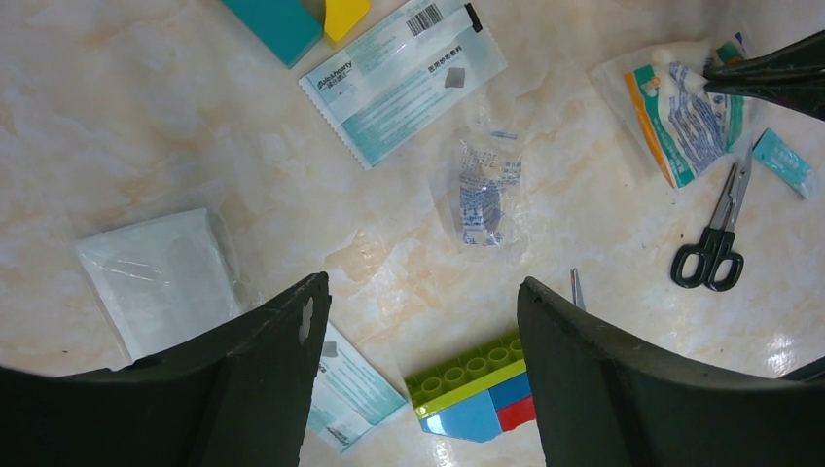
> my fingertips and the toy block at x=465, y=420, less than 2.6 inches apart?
no
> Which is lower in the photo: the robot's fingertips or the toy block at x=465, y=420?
The toy block at x=465, y=420 is lower in the photo.
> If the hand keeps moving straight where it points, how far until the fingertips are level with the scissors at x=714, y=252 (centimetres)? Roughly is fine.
That'd be 11 centimetres.
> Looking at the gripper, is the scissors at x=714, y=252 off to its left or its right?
Right, that's it.
